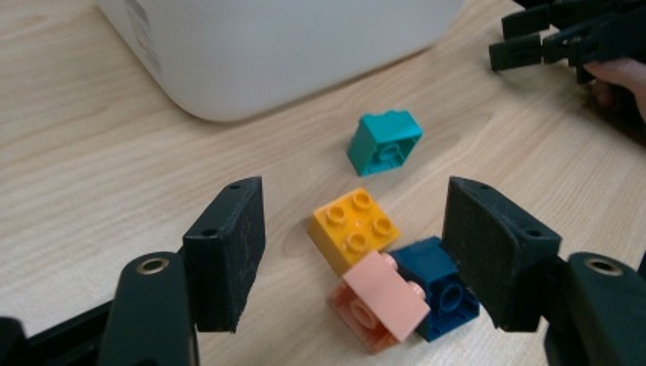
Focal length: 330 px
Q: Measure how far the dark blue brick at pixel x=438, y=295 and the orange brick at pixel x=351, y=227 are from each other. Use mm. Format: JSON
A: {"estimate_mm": 47}
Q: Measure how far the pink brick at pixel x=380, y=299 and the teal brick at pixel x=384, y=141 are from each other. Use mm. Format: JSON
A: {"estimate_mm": 84}
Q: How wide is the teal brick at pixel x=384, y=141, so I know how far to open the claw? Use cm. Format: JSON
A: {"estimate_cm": 4.4}
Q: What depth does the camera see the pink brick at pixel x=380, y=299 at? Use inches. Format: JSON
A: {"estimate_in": 4.9}
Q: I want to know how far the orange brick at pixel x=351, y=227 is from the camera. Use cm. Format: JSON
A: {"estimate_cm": 15.5}
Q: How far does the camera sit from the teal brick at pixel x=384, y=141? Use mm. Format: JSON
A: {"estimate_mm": 175}
